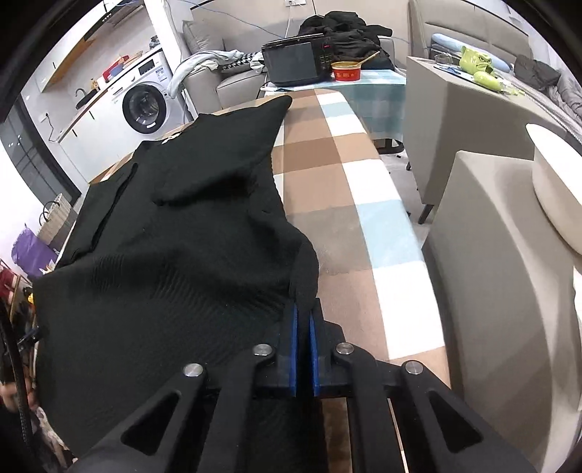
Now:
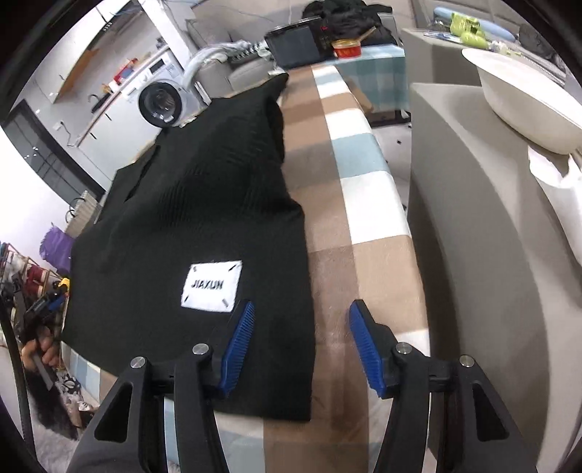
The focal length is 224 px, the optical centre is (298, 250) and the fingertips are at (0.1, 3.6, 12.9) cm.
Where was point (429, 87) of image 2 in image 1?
[479, 159]
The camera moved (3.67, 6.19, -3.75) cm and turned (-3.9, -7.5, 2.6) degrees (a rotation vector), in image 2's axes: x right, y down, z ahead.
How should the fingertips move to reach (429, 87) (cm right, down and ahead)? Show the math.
In image 1: (479, 159)
Lens distortion: too large to triangulate
Depth ≈ 13.6 cm
Right of the camera ≈ 12.0 cm
Down from the camera ≈ -14.8 cm
Offset = (right, down, depth) - fingertips = (12.0, -14.8, 13.6) - (0.1, 3.6, 12.9) = (11.9, -18.4, 0.7) cm
Between the fingers? no
